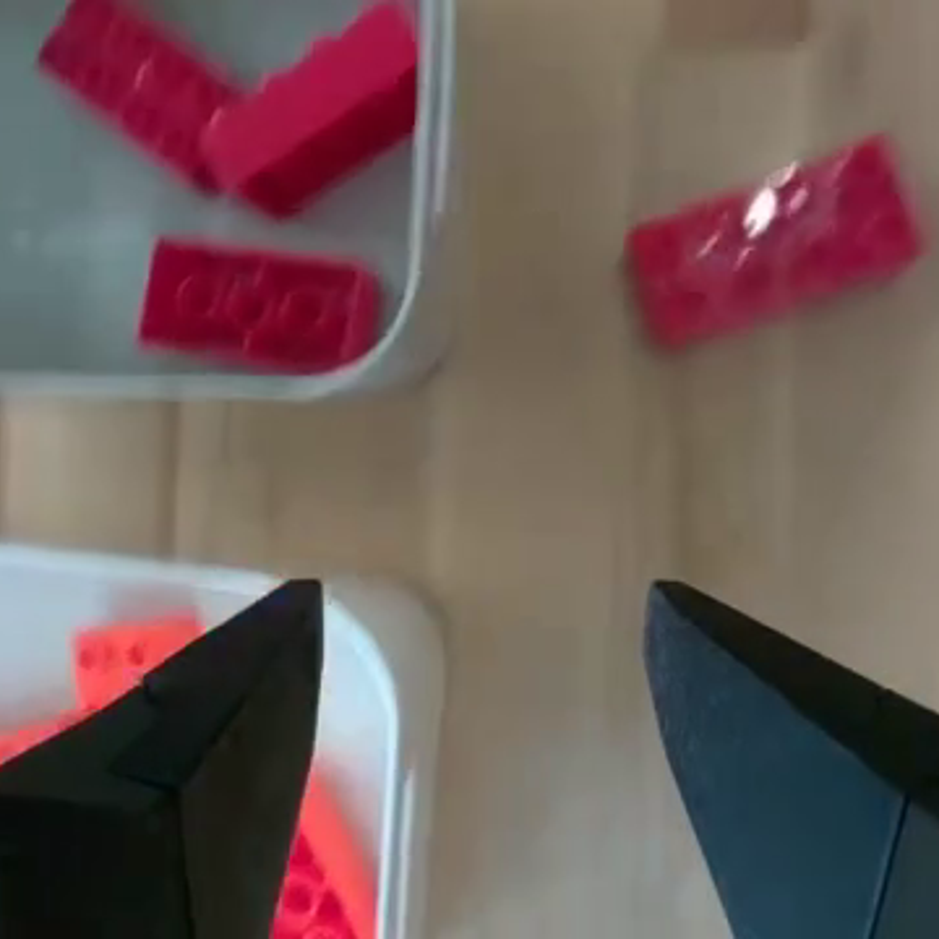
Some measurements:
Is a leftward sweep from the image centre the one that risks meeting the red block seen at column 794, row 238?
no
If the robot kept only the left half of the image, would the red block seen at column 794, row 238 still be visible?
no
